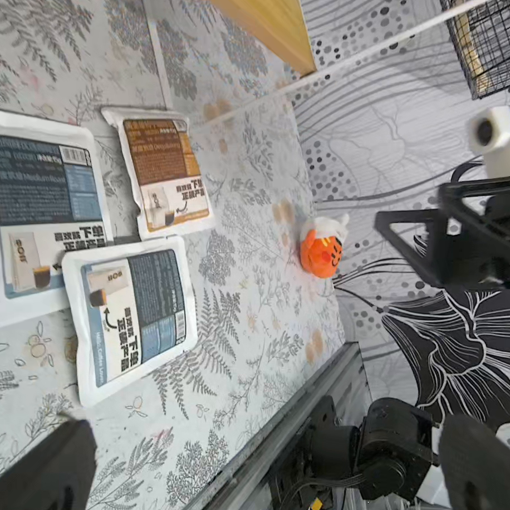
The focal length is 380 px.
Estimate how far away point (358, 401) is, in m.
0.688
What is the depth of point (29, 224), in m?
0.235
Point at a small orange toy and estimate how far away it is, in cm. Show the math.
Position in the image: (327, 233)
Edge pixels: (319, 277), (325, 217)
Size in the image = √((325 − 319)² + (277 − 217)²) = 60 px
True size ≈ 9.0 cm
Depth = focal length × true size / size in the image = 380 × 9.0 / 60 = 57.0 cm
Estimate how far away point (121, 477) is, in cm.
26.3
